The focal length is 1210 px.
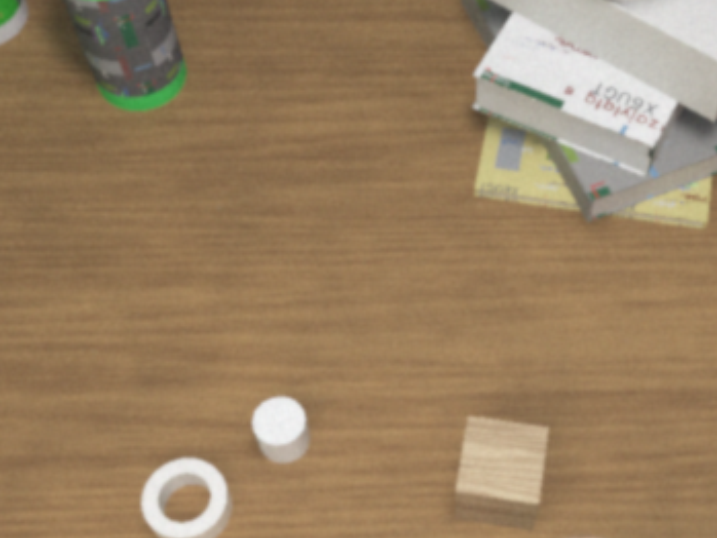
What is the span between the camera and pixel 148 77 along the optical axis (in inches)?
34.53

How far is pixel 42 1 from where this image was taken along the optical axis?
3.167 ft

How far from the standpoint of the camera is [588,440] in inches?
29.33

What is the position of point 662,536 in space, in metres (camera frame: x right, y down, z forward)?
(0.183, 0.161, 0.709)

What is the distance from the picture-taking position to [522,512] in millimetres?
693

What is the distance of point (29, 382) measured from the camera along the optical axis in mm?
794

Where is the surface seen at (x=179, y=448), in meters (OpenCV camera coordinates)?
(-0.111, 0.112, 0.763)

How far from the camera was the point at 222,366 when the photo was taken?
791mm

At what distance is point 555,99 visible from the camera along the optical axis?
31.42 inches

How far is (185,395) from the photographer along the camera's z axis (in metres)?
0.782

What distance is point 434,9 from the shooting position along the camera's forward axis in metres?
0.937
